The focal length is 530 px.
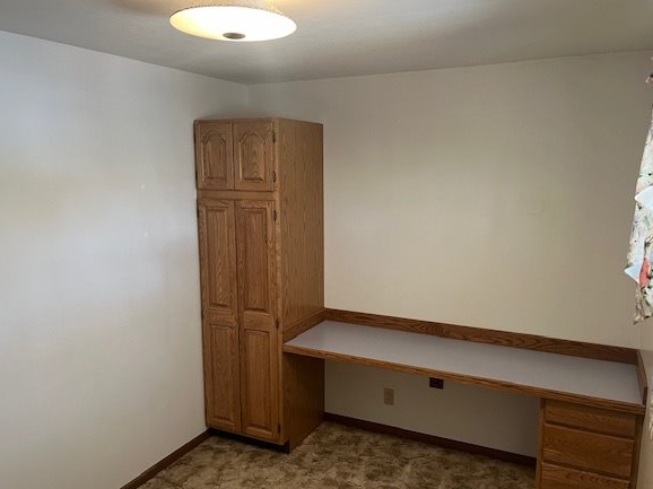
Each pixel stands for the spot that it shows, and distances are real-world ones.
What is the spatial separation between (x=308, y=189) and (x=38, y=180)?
5.34 ft

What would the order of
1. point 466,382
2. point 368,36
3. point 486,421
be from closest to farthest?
point 368,36 < point 466,382 < point 486,421

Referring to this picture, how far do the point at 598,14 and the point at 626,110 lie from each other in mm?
952

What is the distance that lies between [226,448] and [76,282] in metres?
1.58

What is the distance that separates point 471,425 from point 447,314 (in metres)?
0.76

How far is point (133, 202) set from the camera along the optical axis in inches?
120

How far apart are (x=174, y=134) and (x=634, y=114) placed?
262 centimetres

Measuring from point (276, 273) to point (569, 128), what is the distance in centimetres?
190

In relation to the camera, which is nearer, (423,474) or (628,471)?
(628,471)

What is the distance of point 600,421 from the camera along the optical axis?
8.67 ft

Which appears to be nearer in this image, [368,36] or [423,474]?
[368,36]

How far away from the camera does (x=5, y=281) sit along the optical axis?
239 centimetres

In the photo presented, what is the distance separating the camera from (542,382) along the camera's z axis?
2.78 metres

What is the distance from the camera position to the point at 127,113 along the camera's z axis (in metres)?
2.96

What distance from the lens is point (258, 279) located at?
11.1ft

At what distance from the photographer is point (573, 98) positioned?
294 centimetres

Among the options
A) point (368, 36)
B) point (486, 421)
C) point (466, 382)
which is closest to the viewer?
point (368, 36)

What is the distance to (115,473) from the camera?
3.02 m

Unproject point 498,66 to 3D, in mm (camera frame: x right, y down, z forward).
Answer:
(1013, -1049, 3122)

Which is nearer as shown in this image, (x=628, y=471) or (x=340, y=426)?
(x=628, y=471)

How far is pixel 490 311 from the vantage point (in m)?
3.31

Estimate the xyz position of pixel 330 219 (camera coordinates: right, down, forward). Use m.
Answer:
(0.03, -0.18, 3.76)

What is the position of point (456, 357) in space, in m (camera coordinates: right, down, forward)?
(0.77, 0.67, 3.13)
